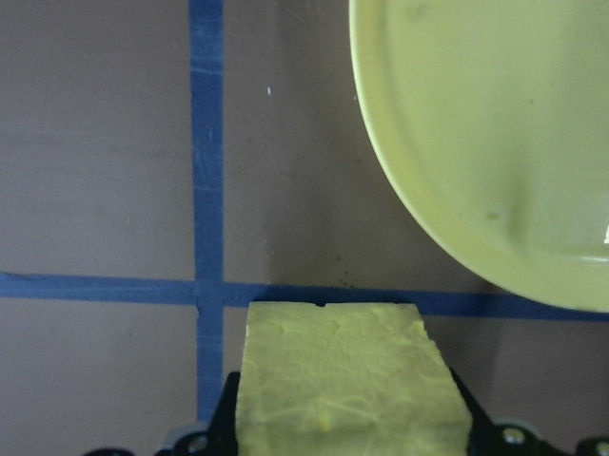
real distance the surface at 388,66 to the surface at 100,53: 8.7 centimetres
distance camera to the surface at 195,80: 13.7 centimetres
the surface at 175,389 z distance from camera: 17.5 centimetres
the surface at 388,66 range from camera: 13.1 centimetres
3D distance between the surface at 195,80 and the surface at 549,181: 12.0 centimetres
the surface at 100,53 distance from viewpoint: 13.3 centimetres
nearest pick (the surface at 276,80, the surface at 535,351): the surface at 276,80
